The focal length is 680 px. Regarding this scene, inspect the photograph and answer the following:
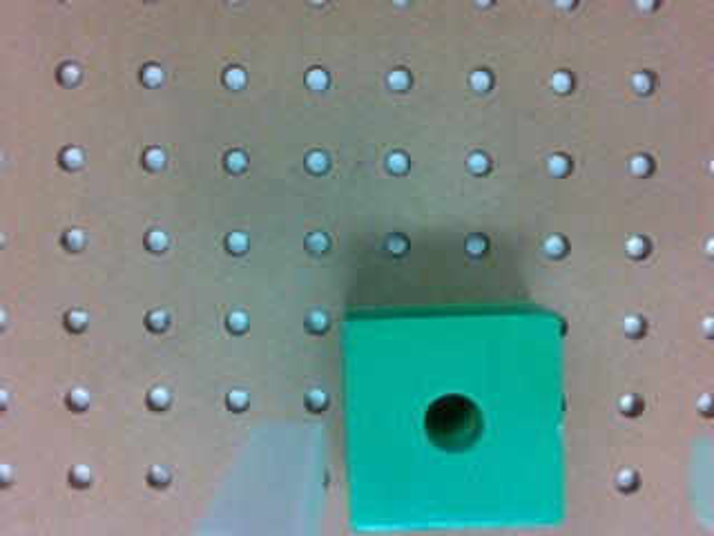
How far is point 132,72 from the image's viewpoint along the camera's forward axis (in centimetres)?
21.1

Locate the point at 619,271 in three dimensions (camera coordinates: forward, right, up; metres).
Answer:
(0.218, 0.082, -0.001)

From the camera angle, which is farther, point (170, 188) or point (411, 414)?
point (170, 188)

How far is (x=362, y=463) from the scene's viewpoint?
0.190 meters

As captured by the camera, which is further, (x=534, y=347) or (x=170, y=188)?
(x=170, y=188)

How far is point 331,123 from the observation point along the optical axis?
0.213 meters

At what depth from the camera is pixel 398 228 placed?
21.6 cm

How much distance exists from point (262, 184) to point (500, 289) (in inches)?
3.25

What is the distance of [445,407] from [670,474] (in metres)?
0.080

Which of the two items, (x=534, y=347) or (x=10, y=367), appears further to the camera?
(x=10, y=367)

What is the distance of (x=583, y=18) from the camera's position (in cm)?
21.1

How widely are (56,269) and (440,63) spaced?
0.445 ft

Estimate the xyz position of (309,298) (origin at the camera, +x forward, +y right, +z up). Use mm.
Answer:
(218, -16, -10)

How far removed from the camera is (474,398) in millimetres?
189

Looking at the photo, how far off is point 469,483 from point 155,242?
0.393 ft

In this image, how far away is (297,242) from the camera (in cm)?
21.6

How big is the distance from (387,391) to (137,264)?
0.090m

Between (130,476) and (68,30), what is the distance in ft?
0.463

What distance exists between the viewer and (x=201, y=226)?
8.48 inches

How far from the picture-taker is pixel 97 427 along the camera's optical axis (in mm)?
221

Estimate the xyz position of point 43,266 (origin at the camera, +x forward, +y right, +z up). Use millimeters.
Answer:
(216, -99, 0)
